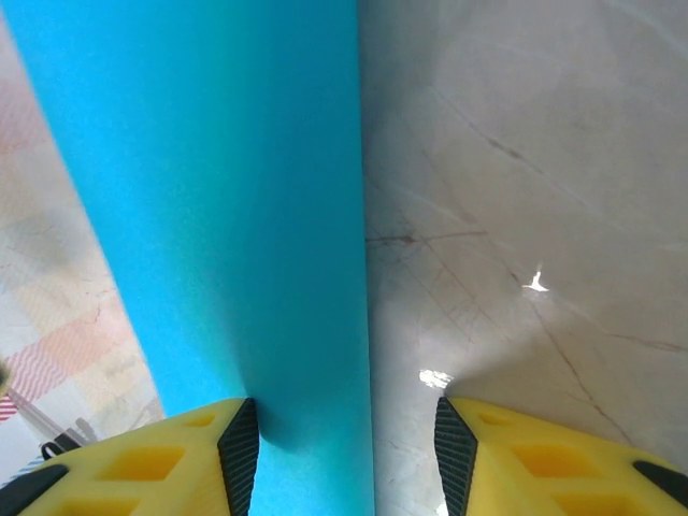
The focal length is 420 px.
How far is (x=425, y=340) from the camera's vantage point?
8.6 centimetres

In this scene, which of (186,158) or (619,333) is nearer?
(619,333)

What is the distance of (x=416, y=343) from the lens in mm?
88

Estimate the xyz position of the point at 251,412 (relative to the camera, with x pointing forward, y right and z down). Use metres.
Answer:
(0.089, -0.019, 0.032)

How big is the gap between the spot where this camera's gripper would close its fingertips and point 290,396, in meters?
0.02

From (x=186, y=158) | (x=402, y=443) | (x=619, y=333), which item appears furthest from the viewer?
(x=402, y=443)

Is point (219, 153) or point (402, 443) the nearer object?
point (219, 153)

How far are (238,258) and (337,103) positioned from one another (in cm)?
3.9

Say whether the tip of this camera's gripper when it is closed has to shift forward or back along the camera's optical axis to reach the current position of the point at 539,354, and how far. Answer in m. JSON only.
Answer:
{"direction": "back", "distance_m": 0.020}

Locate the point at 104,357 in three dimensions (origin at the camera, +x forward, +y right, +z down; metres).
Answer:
(0.227, -0.127, 0.053)

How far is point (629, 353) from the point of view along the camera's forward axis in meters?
0.06

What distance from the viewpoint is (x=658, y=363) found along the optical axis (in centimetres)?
6.2

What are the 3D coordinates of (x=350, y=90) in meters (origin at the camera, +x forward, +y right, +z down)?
(0.067, 0.002, -0.027)

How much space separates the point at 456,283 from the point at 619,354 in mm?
27

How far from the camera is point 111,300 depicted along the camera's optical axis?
0.18 m

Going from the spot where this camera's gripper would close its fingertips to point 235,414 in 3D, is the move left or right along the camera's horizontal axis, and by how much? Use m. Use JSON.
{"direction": "left", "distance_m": 0.021}

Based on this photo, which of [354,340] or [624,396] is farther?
[354,340]

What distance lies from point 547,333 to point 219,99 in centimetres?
6.9

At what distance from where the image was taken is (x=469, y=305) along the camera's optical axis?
0.249ft

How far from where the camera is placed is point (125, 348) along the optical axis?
0.656 feet

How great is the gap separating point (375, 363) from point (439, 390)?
1.6cm

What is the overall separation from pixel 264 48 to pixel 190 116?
0.069 ft

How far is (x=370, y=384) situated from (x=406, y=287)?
1.27 inches

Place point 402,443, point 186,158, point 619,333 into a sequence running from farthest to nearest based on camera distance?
1. point 402,443
2. point 186,158
3. point 619,333

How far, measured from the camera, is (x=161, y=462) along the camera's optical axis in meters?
0.07

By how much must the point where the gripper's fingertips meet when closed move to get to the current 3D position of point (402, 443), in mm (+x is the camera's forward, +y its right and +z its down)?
(16, 15, 12)

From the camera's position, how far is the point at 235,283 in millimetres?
92
